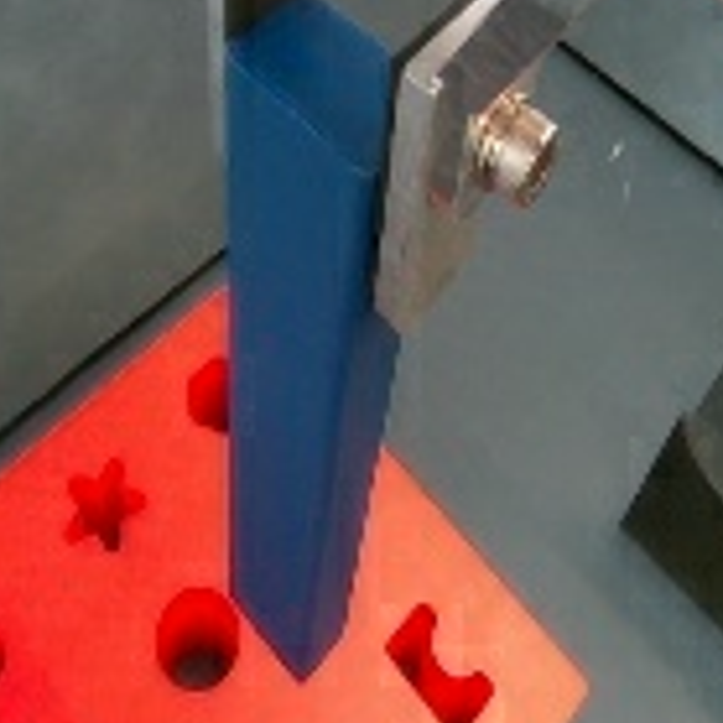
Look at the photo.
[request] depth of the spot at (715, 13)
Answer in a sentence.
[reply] The z-distance from the camera to the spot at (715, 13) is 562mm.
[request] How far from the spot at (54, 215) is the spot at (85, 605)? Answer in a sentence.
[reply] Between the spot at (85, 605) and the spot at (54, 215), the distance is 174mm.
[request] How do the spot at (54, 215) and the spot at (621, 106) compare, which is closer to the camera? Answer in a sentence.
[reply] The spot at (54, 215) and the spot at (621, 106) differ in depth, and the closer of them is the spot at (54, 215).
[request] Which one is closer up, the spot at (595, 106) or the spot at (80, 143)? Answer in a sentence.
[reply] Looking at the spot at (595, 106) and the spot at (80, 143), what sits nearer the lens is the spot at (80, 143).
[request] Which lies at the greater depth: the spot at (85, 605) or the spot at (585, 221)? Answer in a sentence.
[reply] Checking the spot at (85, 605) against the spot at (585, 221), the farther from the camera turns out to be the spot at (585, 221).
